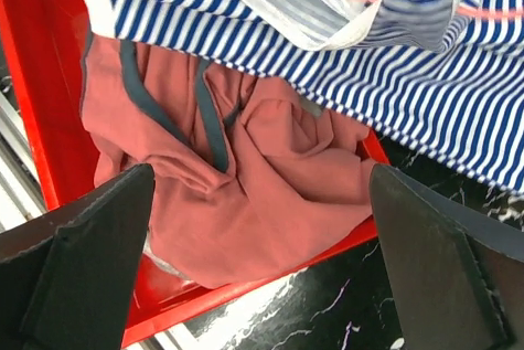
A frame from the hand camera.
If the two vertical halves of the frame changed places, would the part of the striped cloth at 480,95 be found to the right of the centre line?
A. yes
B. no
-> B
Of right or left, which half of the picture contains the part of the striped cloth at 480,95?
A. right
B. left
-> A
